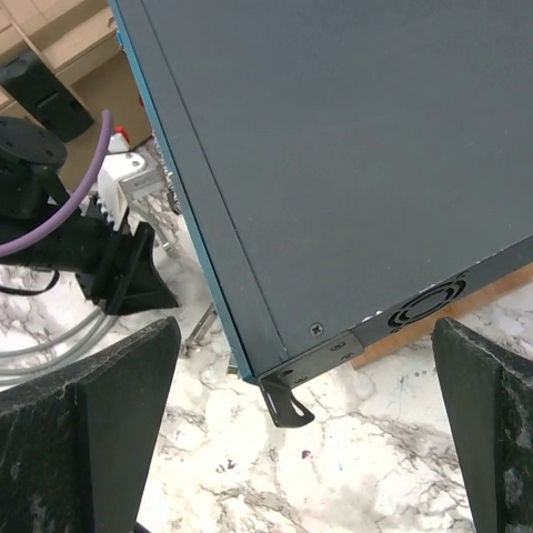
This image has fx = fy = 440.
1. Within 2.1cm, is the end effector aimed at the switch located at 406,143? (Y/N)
N
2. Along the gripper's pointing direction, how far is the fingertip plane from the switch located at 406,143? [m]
0.083m
